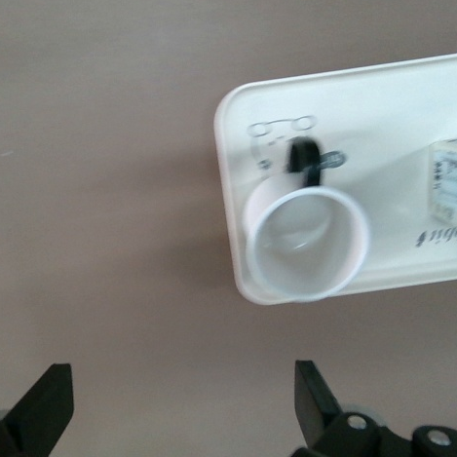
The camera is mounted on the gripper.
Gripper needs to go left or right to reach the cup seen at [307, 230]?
Right
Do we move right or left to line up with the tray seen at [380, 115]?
Right
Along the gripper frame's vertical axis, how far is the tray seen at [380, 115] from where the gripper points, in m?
Up: 0.15 m
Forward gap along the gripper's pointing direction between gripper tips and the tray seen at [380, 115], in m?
0.19 m
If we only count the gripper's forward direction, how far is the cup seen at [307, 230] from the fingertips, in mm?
220 mm
